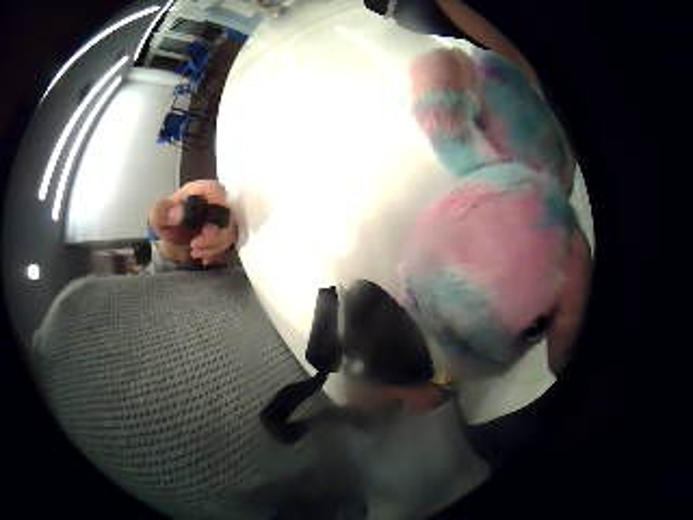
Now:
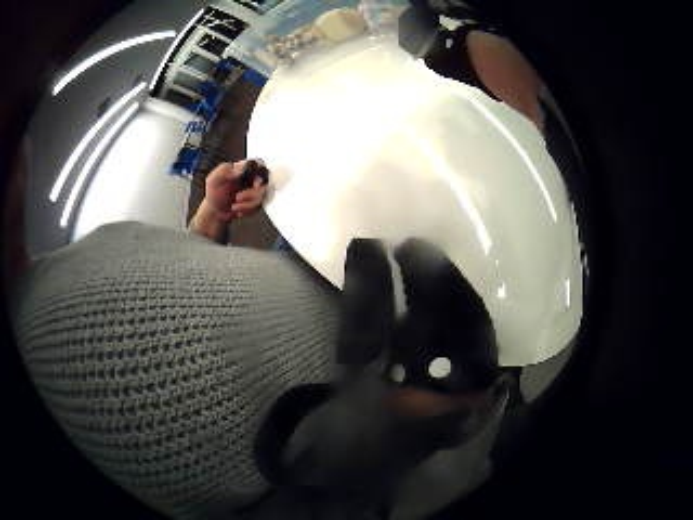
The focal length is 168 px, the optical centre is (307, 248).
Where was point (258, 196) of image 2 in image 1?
[222, 241]
